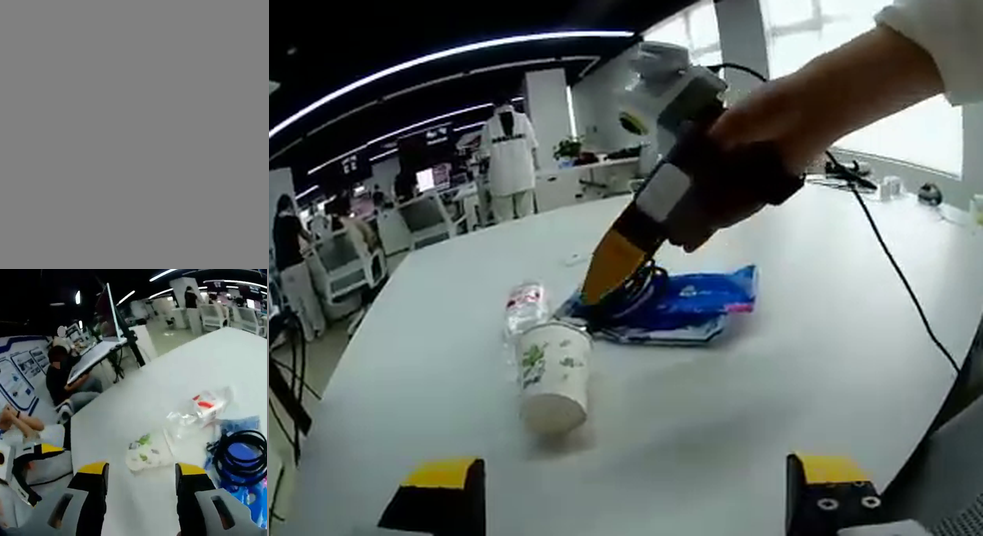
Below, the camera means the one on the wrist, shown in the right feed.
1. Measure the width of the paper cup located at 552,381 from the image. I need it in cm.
5.7
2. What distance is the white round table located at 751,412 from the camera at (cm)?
25.7
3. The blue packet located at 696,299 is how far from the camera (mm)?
382
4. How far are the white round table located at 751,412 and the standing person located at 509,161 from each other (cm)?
276.5
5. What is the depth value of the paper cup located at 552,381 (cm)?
23.9
